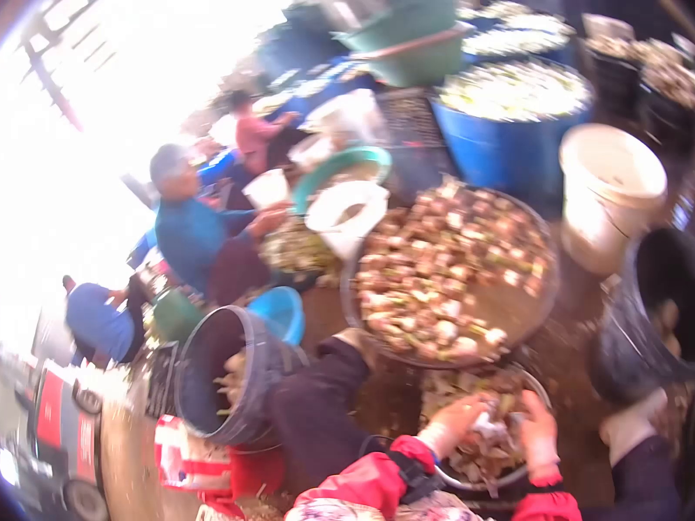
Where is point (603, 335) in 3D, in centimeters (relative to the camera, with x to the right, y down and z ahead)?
(56.9, 16.2, 37.4)

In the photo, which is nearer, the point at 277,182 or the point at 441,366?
the point at 441,366

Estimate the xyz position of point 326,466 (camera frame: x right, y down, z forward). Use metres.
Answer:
(-0.045, 0.397, 0.409)

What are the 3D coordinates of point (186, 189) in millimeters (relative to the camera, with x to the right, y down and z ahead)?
(-682, -301, 965)

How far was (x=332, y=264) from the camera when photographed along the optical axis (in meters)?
1.164

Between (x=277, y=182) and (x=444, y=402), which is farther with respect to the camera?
(x=277, y=182)

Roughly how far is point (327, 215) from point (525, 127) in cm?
79.2

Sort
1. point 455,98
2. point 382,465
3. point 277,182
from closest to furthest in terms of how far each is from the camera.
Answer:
point 382,465 → point 455,98 → point 277,182

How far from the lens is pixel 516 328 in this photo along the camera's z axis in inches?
20.03

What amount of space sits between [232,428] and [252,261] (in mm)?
678

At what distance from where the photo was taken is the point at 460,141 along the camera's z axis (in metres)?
0.843

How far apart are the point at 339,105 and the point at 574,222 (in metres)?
1.796

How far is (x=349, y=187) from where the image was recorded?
111.3cm

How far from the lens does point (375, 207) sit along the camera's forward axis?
36.54 inches

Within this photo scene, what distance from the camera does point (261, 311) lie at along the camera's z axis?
1158mm

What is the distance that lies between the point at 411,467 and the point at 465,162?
98.2 centimetres

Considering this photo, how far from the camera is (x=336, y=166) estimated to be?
5.119 ft

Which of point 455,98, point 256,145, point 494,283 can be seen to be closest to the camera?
point 494,283

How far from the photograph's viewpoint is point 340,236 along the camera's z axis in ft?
2.926

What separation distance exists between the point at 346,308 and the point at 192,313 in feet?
3.534

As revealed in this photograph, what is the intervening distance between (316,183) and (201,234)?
739 mm

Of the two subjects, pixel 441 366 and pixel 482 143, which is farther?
pixel 482 143

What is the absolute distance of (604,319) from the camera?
38.0 centimetres
